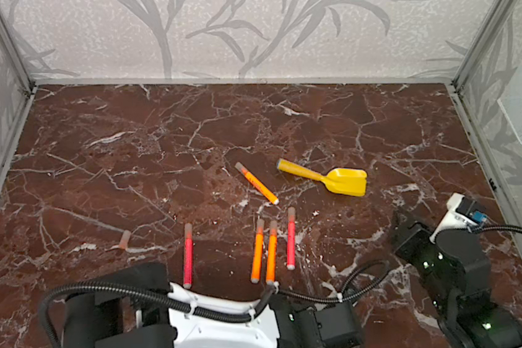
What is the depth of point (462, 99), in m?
1.26
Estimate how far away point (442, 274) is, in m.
0.63
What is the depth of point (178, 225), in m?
0.97
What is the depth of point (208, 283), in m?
0.89
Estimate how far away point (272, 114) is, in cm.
117.6
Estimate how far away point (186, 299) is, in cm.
49.0
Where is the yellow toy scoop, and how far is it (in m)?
(343, 181), 1.035 m
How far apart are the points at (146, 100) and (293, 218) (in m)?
0.50
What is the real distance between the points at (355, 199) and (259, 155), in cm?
24.0
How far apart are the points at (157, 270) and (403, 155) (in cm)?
79.5
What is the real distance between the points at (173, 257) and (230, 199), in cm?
17.8
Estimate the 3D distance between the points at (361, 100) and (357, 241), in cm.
41.0
